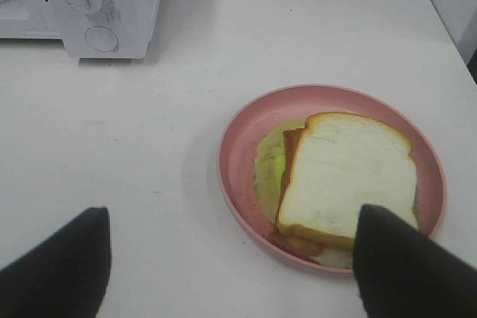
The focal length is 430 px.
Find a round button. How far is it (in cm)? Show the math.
Position in the image: (101, 37)
Endpoints: (86, 39), (117, 39)
Size in pixels = 117 - 86 = 31 px
Real size ≈ 3.5 cm
Distance from the camera = focal length * real size / size in pixels = 430 * 3.5 / 31 = 48.5 cm
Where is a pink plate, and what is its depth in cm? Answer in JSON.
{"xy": [298, 101], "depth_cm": 46.6}
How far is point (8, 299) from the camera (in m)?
0.073
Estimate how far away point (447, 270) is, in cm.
8.3
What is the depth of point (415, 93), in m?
0.504
